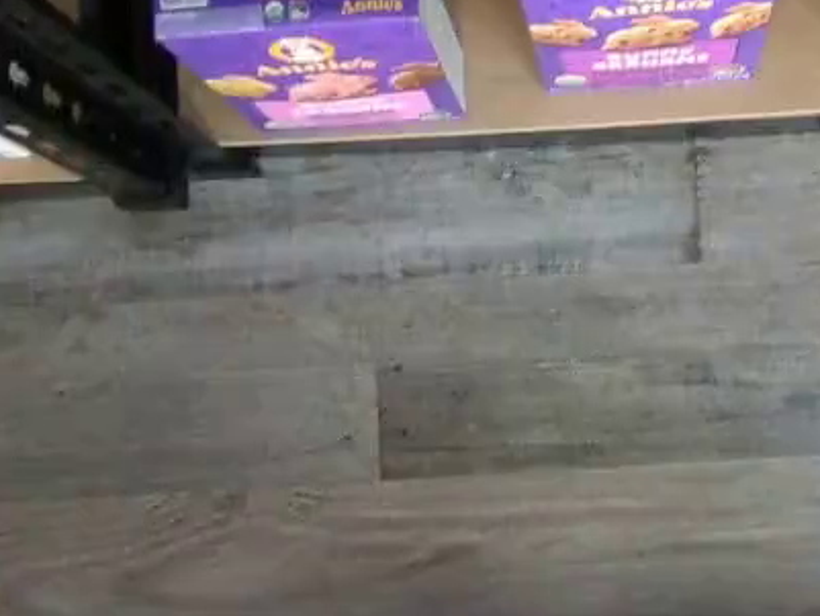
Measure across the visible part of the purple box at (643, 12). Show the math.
Physical size ≈ 13.9 cm
Opposite edges: (524, 12), (769, 12)
Size in the image = 769 - 524 = 245 px
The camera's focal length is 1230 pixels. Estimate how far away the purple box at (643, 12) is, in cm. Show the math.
Depth = focal length * physical size / size in the image = 1230 * 13.9 / 245 = 69.8 cm
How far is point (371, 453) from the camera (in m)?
0.898
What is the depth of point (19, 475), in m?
0.918
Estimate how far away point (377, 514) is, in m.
0.896
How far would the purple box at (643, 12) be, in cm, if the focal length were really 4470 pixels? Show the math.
Depth = focal length * physical size / size in the image = 4470 * 13.9 / 245 = 253.6 cm
